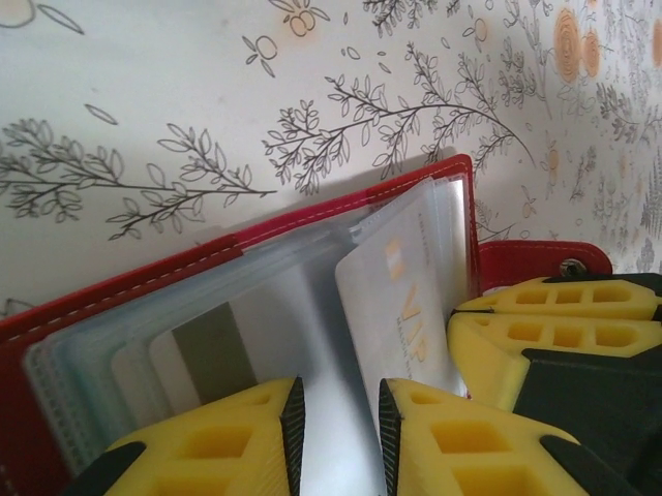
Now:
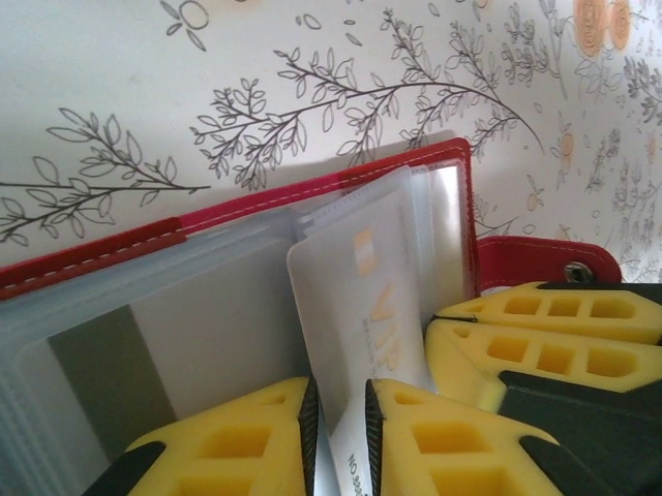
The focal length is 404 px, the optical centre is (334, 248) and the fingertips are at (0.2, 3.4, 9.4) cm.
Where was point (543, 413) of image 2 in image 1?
[562, 380]
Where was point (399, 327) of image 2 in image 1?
[425, 322]
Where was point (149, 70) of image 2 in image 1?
[233, 93]
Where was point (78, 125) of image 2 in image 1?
[180, 138]
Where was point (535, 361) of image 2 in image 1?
[551, 339]
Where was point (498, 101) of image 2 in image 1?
[497, 121]
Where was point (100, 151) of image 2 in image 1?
[195, 159]
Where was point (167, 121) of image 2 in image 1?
[245, 135]
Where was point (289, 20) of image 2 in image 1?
[336, 51]
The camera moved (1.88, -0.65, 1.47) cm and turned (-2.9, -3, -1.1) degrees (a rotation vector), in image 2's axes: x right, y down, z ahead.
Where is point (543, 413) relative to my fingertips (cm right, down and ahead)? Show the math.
Match in image 1: (562, 380)
Lens distortion: small
Without the rotation = (562, 380) rotated by (2.9, 3, 1.1) degrees = (584, 366)
Shift in y = 366 - 413 = -47 px
Pixels from centre = 366 - 248 = 118 px
Depth = (focal length * move down - pixels from centre * move ahead) / shift = (404 * (-0.65) - 118 * 1.47) / (-47) = (-262.6 - 173.46) / (-47) = -436.06 / (-47) = 9.3 cm
Right of the camera = (x - centre x) * depth / focal length = (543 - 334) * 9.3 / 404 = 4.8 cm
Down from the camera = (y - centre y) * depth / focal length = (413 - 248) * 9.3 / 404 = 3.8 cm
Offset = (right, down, depth) - fingertips = (4.8, 3.8, 9.3) - (0.2, 3.4, 9.4) = (4.6, 0.4, -0.1) cm
If I closed now, would that point be between the fingertips? maybe
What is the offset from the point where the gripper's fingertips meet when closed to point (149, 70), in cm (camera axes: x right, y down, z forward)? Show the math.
Match in image 1: (233, 93)
Lens distortion: small
Without the rotation = (233, 93) rotated by (2.9, 3, 1.1) degrees = (257, 69)
Shift in x = 257 - 149 = 108 px
Pixels from centre = 257 - 334 = -77 px
Depth = (focal length * move right - pixels from centre * move ahead) / shift = (404 * 1.88 - (-77) * 1.47) / 108 = (759.52 - (-113.19)) / 108 = 872.71 / 108 = 8.1 cm
Right of the camera = (x - centre x) * depth / focal length = (149 - 334) * 8.1 / 404 = -3.7 cm
Down from the camera = (y - centre y) * depth / focal length = (70 - 248) * 8.1 / 404 = -3.6 cm
Offset = (right, down, depth) - fingertips = (-3.7, -3.6, 8.1) - (0.2, 3.4, 9.4) = (-3.9, -7.0, -1.3) cm
If I closed now, would that point be between the fingertips? no
